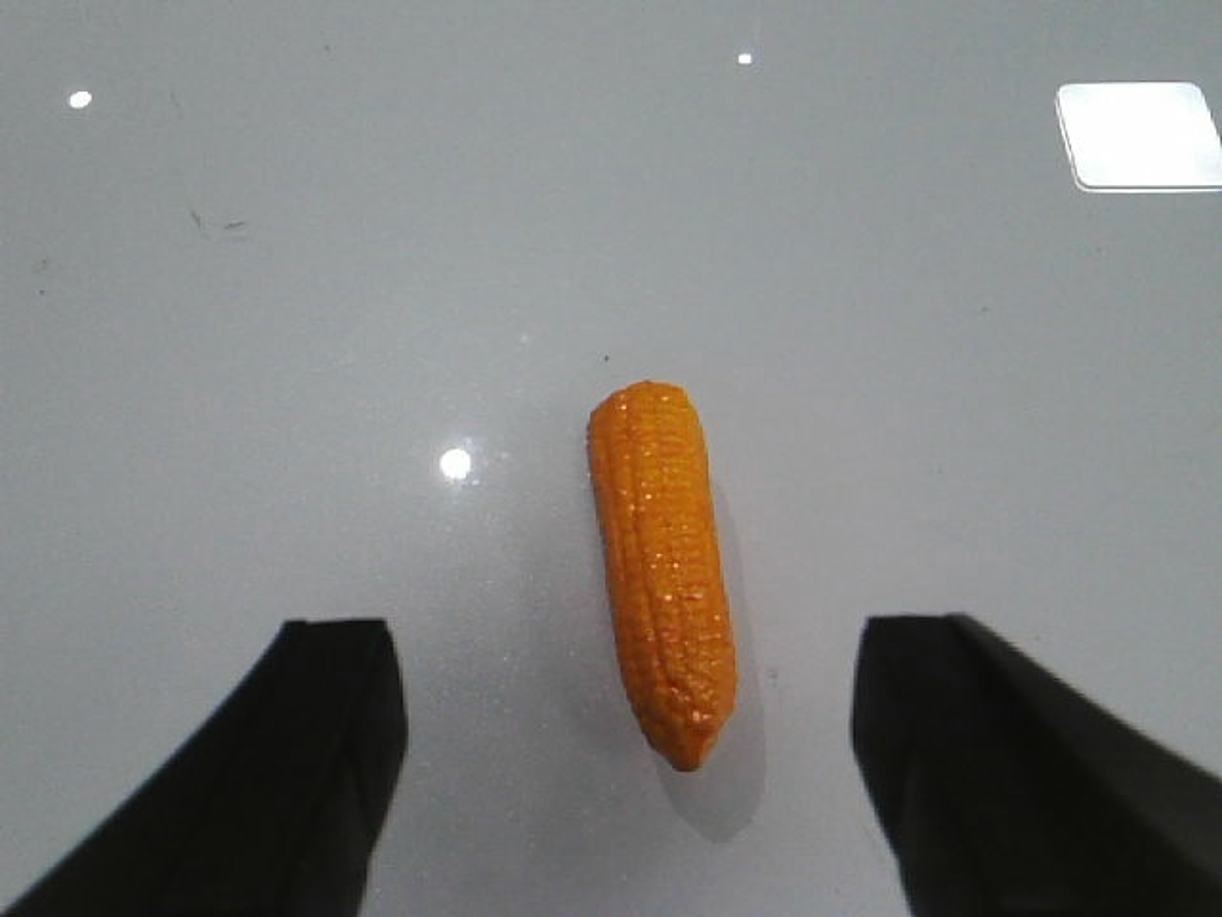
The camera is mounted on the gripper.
required jaw opening for the corn @ column 663, row 575 - 0.039 metres
the corn @ column 663, row 575 real-world length - 0.136 metres
